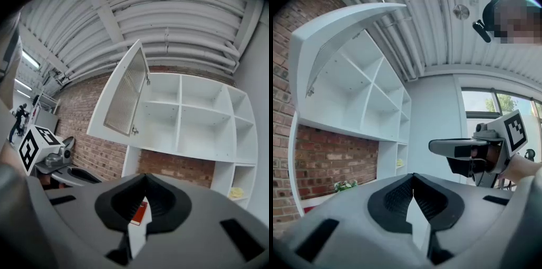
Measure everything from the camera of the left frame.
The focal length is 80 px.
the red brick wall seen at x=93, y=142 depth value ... 1.03 meters.
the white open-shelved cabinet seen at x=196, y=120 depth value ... 0.54 meters.
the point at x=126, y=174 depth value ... 0.50 meters.
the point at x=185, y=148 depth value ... 0.58 meters.
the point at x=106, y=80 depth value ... 1.28 meters.
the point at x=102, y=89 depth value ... 1.24 meters.
